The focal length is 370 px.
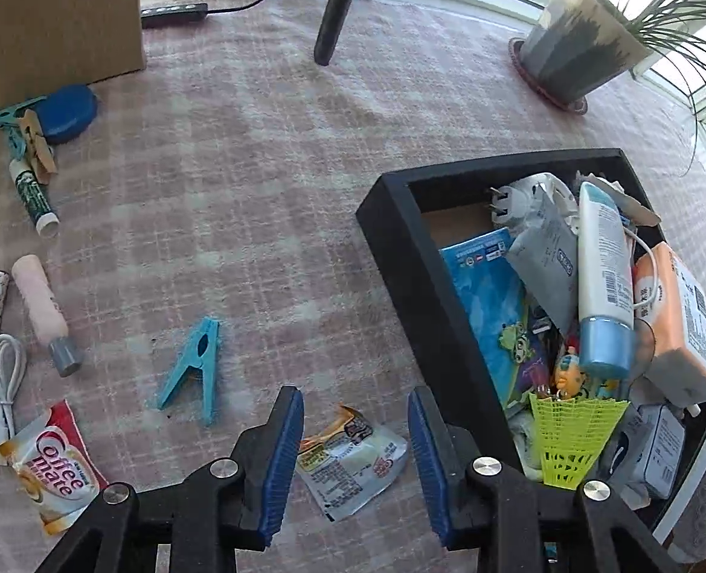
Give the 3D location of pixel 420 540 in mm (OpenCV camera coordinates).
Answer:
(40, 154, 184)

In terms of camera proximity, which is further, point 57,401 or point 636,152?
point 636,152

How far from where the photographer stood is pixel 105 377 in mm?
160

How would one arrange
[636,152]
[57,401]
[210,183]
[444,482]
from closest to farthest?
[444,482]
[57,401]
[210,183]
[636,152]

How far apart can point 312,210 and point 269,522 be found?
7.18 inches

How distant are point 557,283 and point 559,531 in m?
0.17

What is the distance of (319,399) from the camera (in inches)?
7.57

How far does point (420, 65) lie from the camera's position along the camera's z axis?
29.5 cm

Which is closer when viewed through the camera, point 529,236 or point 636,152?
point 529,236

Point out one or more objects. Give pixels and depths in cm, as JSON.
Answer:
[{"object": "bench", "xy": [255, 180], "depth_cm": 21.5}, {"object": "black tray", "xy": [424, 289], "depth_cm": 19.0}, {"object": "foil sachet", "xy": [354, 458], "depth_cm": 18.8}]

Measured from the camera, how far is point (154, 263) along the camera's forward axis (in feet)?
0.60

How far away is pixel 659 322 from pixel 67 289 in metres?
0.38

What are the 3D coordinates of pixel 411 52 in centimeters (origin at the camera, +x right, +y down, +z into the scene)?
(5.4, -22.0, 29.7)

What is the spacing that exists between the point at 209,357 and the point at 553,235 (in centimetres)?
21.1

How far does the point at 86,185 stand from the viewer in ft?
0.59

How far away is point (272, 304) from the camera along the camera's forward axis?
7.84 inches

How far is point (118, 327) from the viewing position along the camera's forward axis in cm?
16.9

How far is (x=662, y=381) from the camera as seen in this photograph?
0.20 metres
